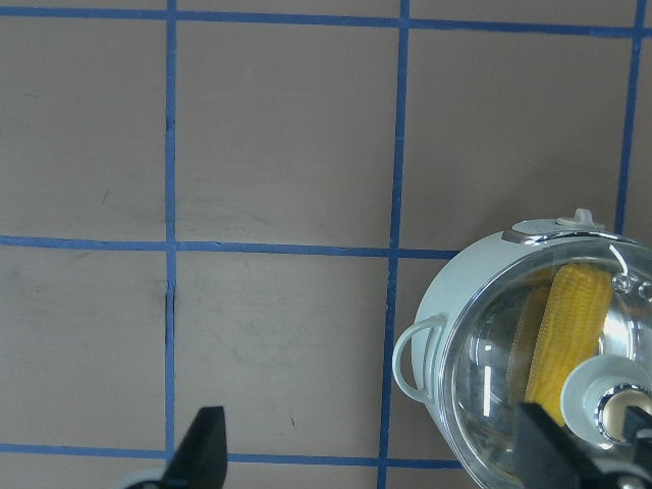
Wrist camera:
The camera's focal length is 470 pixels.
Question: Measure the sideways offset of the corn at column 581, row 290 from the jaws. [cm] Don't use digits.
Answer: right: twenty-one centimetres

